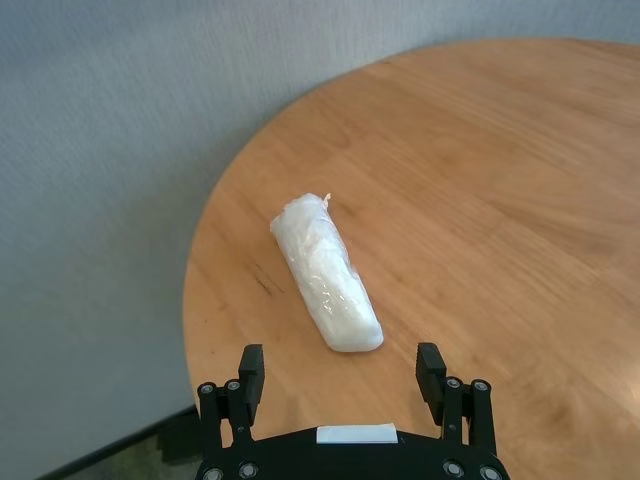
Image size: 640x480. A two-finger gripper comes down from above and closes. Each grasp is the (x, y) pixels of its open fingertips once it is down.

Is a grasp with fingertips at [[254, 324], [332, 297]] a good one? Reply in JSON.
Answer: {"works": false, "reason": "finger_hits_object"}

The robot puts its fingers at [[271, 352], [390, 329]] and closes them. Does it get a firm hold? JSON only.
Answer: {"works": false, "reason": "off_balance"}

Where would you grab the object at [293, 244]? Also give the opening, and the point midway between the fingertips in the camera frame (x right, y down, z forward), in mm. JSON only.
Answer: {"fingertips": [[278, 282], [361, 258]], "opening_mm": 66, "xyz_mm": [4, 20, 301]}

